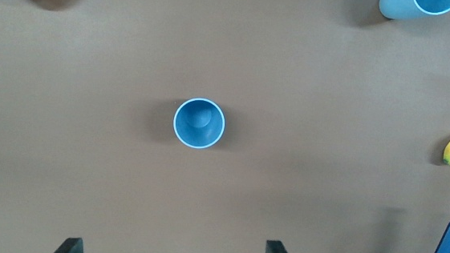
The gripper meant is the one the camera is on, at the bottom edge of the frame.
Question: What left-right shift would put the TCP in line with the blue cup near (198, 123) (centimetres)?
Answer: Something like 1.6 cm to the right.

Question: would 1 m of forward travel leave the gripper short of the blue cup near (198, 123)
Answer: No.

